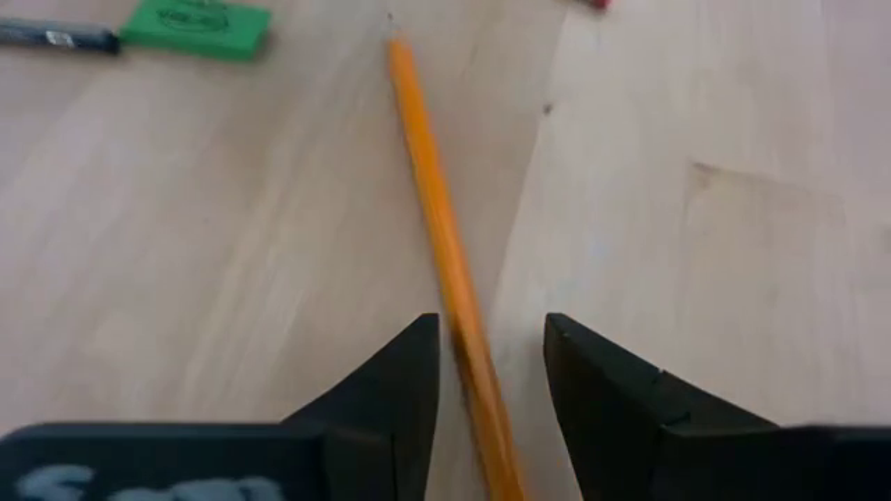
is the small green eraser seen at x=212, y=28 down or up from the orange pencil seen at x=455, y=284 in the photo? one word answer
Up

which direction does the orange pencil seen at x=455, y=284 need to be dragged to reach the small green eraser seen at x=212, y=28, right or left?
Left

